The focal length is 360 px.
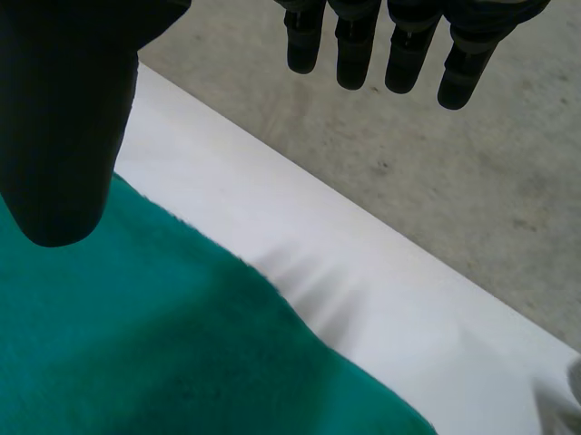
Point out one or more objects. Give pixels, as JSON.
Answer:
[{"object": "towel", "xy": [137, 344]}]

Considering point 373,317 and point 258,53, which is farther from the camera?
point 258,53

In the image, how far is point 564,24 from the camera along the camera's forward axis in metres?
0.432

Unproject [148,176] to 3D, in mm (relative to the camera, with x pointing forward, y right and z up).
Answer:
(344, -134, 37)

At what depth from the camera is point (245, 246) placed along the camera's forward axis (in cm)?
31.5

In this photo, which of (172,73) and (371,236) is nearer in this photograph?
(371,236)

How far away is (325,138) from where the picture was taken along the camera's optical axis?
590 mm

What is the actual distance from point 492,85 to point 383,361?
1.334ft

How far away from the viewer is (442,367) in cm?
28.8

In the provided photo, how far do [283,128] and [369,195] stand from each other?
18.8cm

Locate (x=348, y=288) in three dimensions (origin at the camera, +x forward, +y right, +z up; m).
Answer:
(0.331, 0.056, -0.069)

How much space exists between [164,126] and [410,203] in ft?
1.225

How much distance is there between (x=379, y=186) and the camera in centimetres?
56.4

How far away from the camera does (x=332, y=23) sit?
55.0 cm

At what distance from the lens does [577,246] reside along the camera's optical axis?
465 millimetres

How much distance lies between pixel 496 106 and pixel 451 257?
22.1 cm

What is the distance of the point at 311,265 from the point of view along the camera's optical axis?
1.104 feet

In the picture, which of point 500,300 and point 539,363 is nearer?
point 539,363
